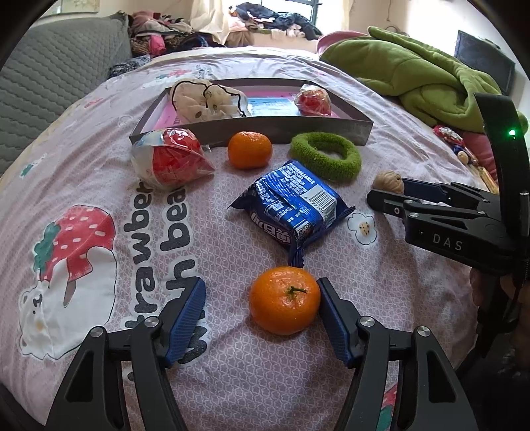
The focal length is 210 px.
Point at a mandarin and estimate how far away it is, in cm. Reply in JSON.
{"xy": [284, 300], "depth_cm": 9.1}
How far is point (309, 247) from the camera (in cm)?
13.5
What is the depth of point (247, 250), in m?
0.131
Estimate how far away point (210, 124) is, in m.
0.182
